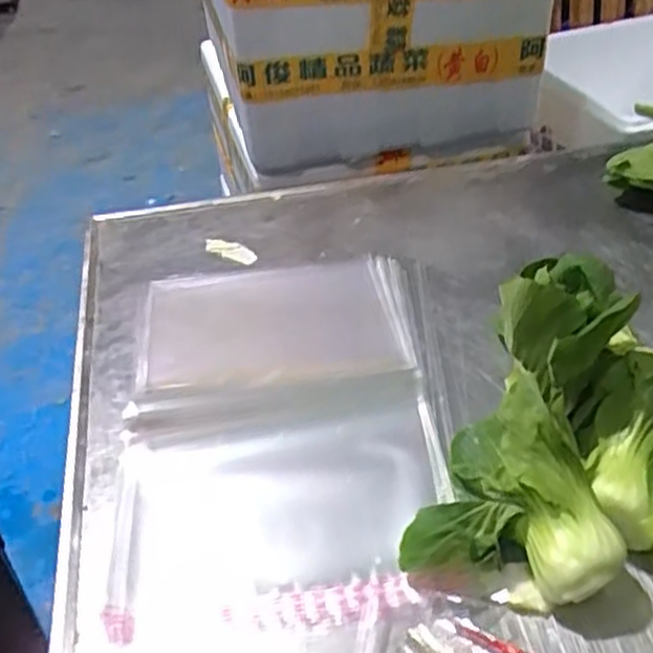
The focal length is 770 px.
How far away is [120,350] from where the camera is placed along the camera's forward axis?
72.6 centimetres

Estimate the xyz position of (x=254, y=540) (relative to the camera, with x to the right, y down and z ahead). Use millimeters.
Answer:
(-51, 152, 559)

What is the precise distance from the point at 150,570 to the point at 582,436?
35.2 cm

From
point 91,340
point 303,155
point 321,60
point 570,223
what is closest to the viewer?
point 91,340

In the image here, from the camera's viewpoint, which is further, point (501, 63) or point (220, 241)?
point (501, 63)

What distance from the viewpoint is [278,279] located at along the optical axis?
799 mm

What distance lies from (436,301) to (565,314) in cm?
21.0

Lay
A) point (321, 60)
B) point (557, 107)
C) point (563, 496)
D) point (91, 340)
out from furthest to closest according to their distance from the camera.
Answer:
point (557, 107), point (321, 60), point (91, 340), point (563, 496)

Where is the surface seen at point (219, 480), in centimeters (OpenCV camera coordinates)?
(-8.2, 11.8, 60.4)

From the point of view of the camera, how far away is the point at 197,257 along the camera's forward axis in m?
0.830

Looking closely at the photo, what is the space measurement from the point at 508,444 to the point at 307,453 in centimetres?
16.5

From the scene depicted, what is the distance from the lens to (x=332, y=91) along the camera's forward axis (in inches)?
40.33

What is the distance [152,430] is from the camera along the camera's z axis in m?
0.620

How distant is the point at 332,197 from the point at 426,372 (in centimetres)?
33.2

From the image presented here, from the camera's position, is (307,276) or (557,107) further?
(557,107)

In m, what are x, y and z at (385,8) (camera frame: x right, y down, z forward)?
(0.075, -0.406, 0.969)

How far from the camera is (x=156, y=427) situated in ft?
2.043

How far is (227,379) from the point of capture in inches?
26.27

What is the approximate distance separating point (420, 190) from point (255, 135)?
26.8 centimetres

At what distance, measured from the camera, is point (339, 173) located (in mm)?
1116

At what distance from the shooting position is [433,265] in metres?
0.814

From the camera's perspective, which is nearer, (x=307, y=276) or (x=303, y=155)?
(x=307, y=276)

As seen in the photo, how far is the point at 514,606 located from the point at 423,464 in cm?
13.0
